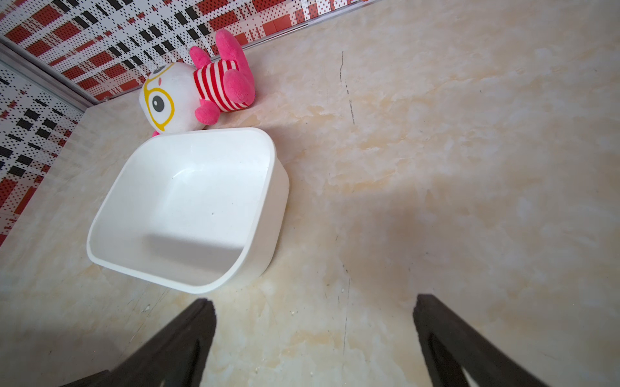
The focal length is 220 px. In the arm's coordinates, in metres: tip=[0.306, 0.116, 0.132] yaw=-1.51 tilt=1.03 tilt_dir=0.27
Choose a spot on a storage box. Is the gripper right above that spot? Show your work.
Storage box: at (268, 228)
Where the gripper would land: (356, 321)
Offset right in the image ≈ -0.072 m
Offset up in the image ≈ 0.075 m
Image right, in the arm's axes = (cos(yaw), sin(yaw)) = (cos(-1.51), sin(-1.51)) = (0.061, -0.998)
Image up, in the arm's axes = (-sin(yaw), cos(yaw)) = (0.998, 0.061)
Move = offset right × image right + offset up × image up = -0.072 × (0.061, -0.998) + 0.075 × (0.998, 0.061) = (0.070, 0.076) m
Target = tip + move = (0.306, 0.116) + (0.070, 0.076) = (0.376, 0.192) m
Length of the move = √(0.070² + 0.076²) = 0.103 m
Lined up (within 0.02 m)? 0.103 ≥ 0.02, so no
